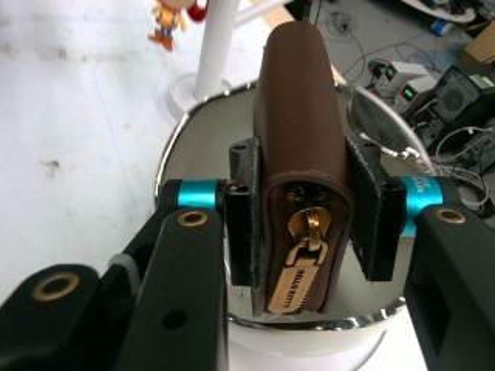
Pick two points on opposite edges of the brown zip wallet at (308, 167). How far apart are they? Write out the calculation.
True span ~ 2.5 cm
Opposite edges: (261, 167), (346, 168)
Span in the image = sqrt((346 - 261)**2 + (168 - 167)**2) = 85 px
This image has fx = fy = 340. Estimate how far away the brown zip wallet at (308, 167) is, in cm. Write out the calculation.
Distance from the camera = focal length * true span / span in the image = 340 * 2.5 / 85 = 10.0 cm
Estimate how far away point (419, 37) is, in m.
2.253
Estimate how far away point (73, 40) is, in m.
0.294
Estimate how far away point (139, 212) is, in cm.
21.6
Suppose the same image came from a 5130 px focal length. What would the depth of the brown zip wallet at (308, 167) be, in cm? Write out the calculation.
Distance from the camera = focal length * true span / span in the image = 5130 * 2.5 / 85 = 150.9 cm
